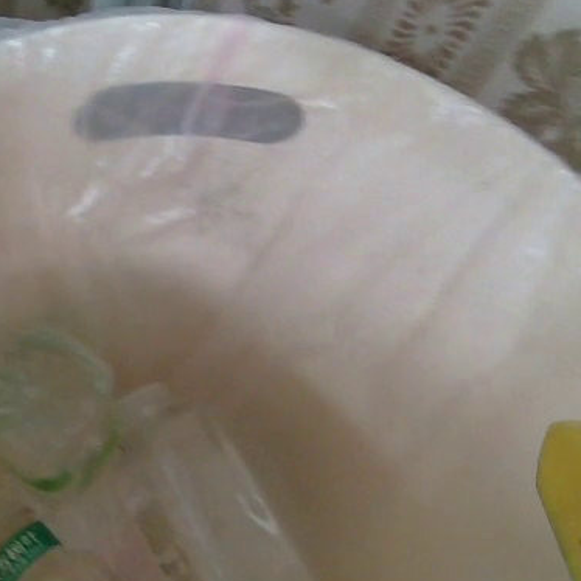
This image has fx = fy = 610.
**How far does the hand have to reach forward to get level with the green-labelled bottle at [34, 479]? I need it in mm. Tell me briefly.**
To be level with the green-labelled bottle at [34, 479], the gripper must still advance 118 mm.

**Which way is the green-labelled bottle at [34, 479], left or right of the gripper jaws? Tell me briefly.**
To reach the green-labelled bottle at [34, 479], the hand has to go left.

